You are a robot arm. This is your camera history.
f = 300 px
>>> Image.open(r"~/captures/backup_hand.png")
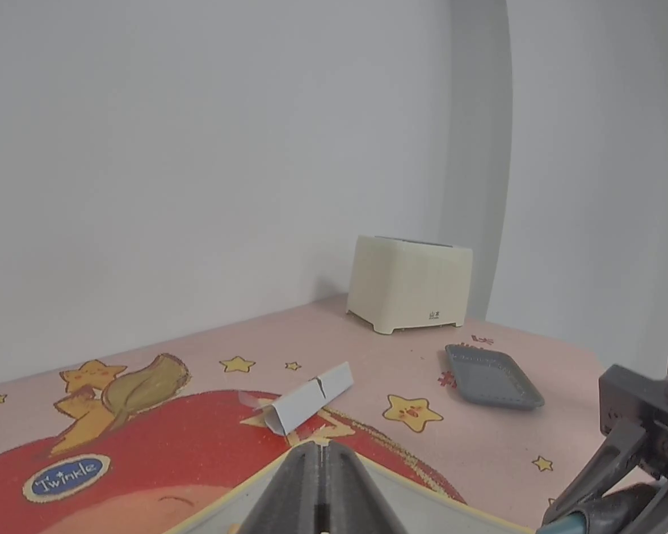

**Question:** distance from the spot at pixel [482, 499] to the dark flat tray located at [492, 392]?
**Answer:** approximately 17.2 cm

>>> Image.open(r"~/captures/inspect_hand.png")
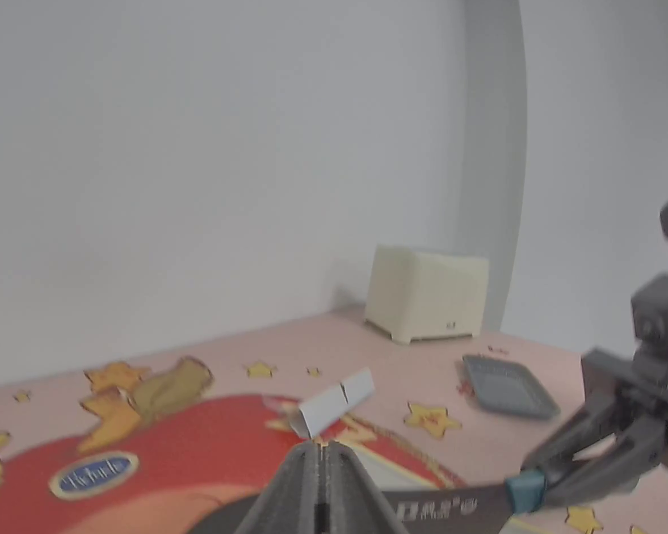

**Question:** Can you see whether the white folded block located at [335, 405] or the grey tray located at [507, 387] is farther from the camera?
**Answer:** the grey tray

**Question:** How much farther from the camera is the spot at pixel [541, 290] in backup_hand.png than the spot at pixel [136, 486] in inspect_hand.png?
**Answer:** 100.6 cm

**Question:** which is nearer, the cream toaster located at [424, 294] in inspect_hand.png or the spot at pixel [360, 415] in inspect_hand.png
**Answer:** the spot at pixel [360, 415] in inspect_hand.png

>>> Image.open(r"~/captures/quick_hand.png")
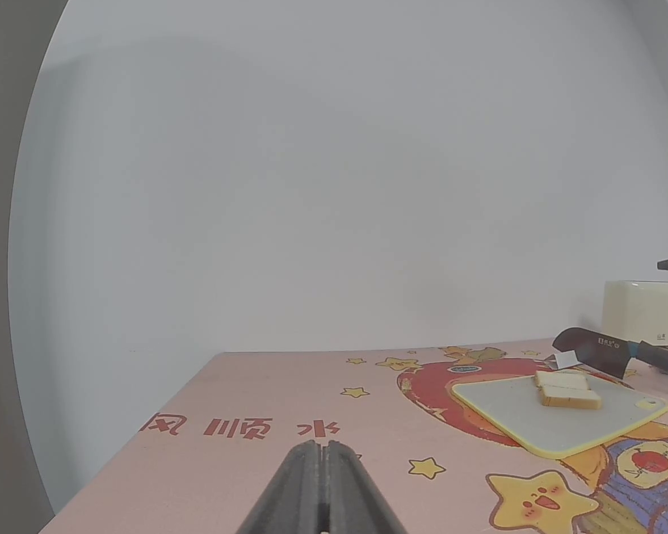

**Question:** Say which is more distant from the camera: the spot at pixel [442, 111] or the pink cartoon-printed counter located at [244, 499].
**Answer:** the spot at pixel [442, 111]

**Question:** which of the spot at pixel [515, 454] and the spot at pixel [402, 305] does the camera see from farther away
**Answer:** the spot at pixel [402, 305]

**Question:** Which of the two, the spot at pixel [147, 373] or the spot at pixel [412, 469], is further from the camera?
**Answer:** the spot at pixel [147, 373]

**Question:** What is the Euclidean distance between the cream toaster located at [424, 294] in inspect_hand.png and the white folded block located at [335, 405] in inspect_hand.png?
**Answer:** approximately 29.7 cm

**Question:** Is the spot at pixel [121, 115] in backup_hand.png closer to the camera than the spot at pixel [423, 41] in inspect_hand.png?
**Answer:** yes

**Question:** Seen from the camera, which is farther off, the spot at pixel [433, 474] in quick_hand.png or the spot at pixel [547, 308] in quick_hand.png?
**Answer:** the spot at pixel [547, 308] in quick_hand.png

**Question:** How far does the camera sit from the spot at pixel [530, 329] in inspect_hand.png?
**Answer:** approximately 117.6 cm

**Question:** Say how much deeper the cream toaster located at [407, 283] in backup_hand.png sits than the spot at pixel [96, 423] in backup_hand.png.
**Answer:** approximately 31.4 cm

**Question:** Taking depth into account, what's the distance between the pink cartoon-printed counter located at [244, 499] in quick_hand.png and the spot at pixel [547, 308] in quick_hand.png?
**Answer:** approximately 83.9 cm

